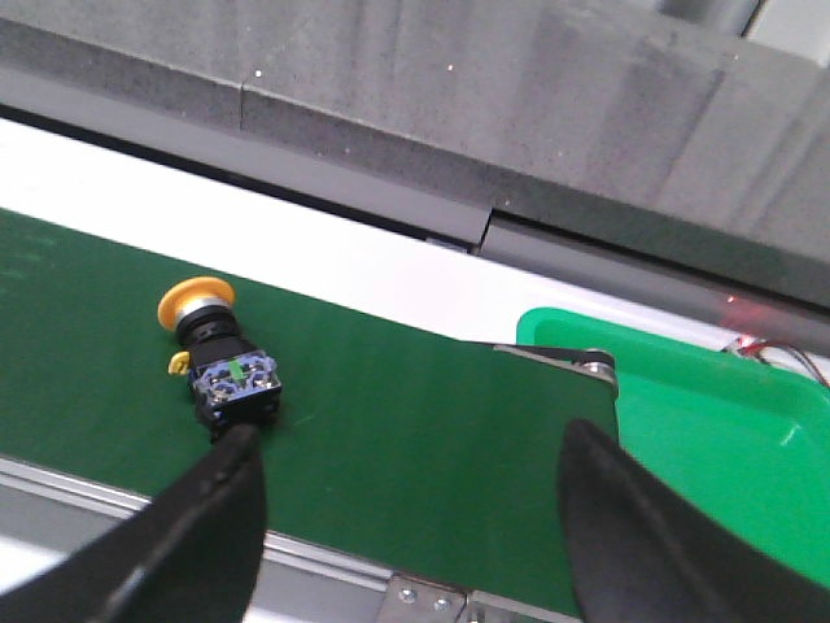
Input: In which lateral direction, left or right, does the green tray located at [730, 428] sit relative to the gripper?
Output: Right.
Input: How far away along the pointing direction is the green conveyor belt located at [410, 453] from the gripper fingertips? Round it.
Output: 17 cm.
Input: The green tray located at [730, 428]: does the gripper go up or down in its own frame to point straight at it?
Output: Down.
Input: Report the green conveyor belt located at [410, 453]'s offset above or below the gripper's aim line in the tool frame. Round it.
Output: 11 cm down.
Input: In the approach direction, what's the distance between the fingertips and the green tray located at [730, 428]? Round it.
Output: 32 cm.
